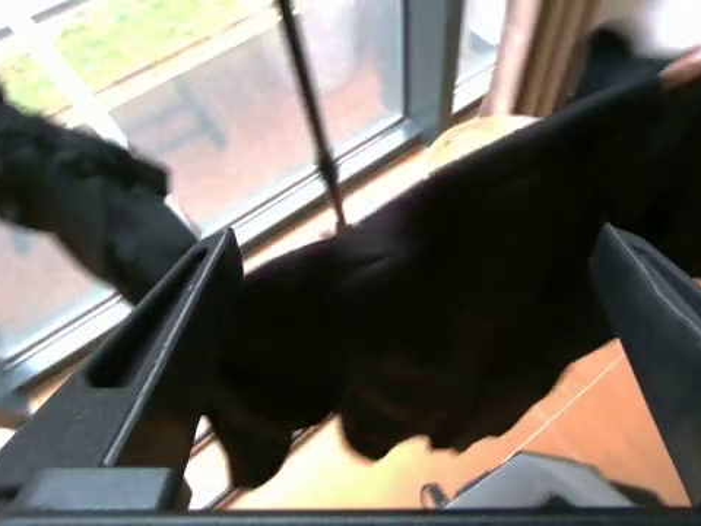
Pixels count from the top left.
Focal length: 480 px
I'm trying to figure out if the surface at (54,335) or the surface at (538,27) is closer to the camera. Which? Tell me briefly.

The surface at (538,27).

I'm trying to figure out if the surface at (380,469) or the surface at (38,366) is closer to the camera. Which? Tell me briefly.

The surface at (380,469).

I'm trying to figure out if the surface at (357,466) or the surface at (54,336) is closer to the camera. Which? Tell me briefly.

The surface at (357,466).

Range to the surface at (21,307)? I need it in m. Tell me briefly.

1.33 m or so.

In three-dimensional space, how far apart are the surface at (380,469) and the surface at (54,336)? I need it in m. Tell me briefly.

Best guess: 1.05 m.

